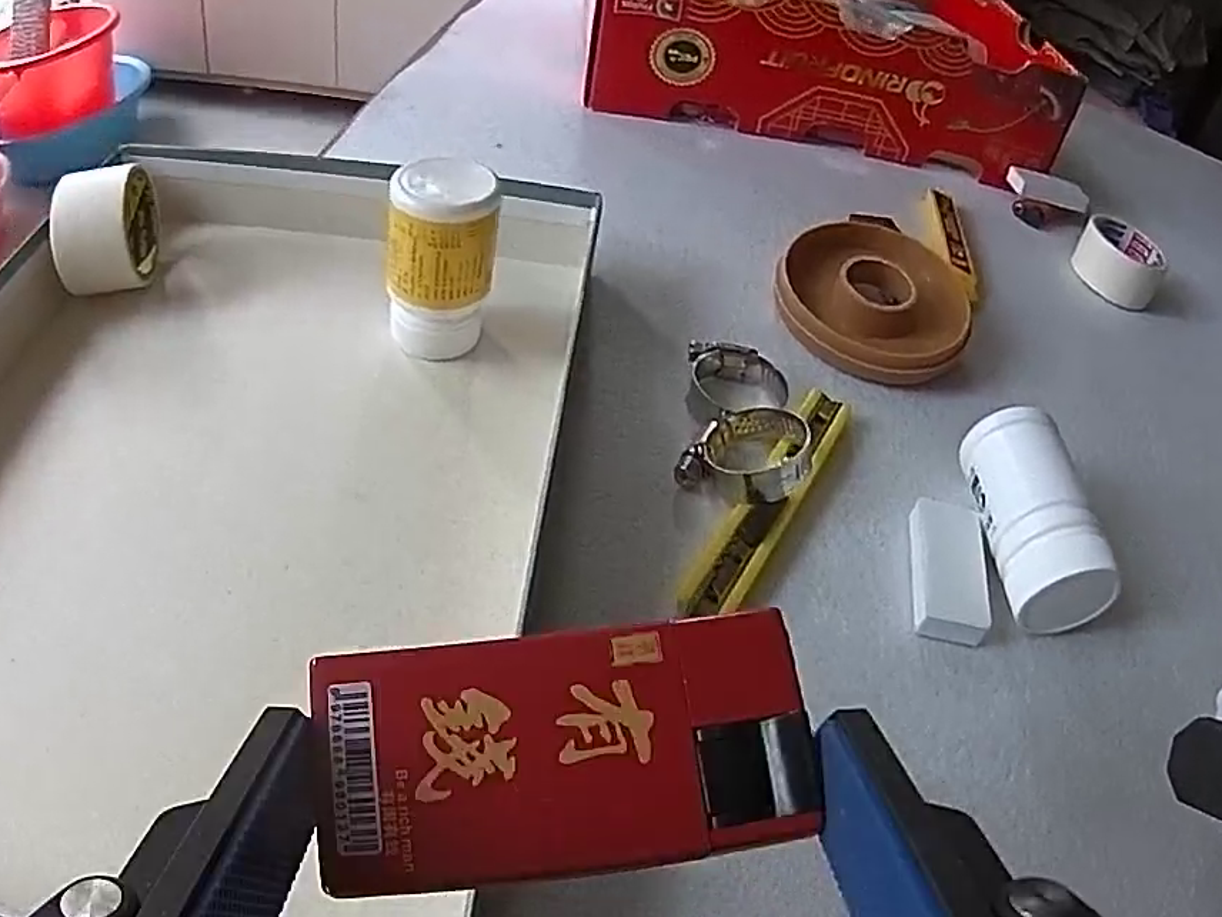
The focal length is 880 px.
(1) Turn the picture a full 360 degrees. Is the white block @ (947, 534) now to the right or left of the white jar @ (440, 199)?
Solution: Right
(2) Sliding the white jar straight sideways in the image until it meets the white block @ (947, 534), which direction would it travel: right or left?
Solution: Right
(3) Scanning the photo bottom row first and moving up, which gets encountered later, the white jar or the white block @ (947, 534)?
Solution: The white jar
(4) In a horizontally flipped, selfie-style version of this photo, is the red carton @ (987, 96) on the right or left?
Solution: Left
